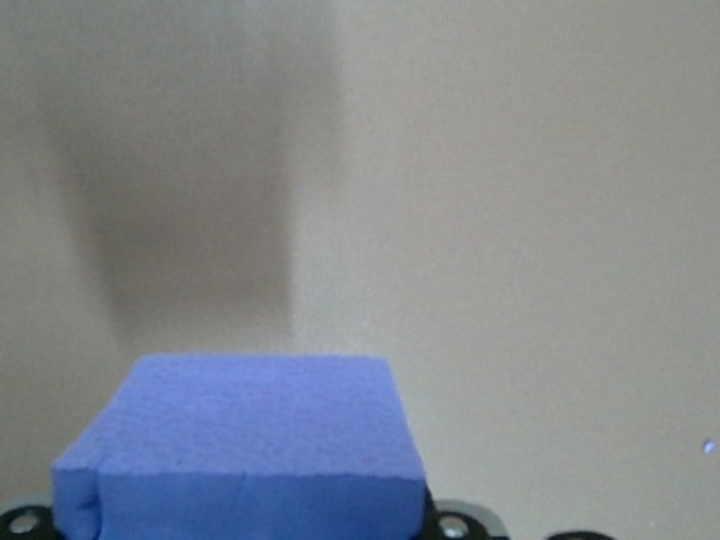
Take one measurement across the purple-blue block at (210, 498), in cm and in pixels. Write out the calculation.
Actual size: about 5.9 cm
Edge pixels: (53, 498), (422, 498)
Size in pixels = 422 - 53 = 369 px
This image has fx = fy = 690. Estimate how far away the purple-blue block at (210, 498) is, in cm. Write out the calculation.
Depth = focal length * actual size / size in pixels = 690 * 5.9 / 369 = 11.0 cm
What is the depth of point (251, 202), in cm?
23.9
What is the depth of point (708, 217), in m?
0.26
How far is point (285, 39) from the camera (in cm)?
23.0
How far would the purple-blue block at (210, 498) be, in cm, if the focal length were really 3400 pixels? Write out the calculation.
Depth = focal length * actual size / size in pixels = 3400 * 5.9 / 369 = 54.4 cm
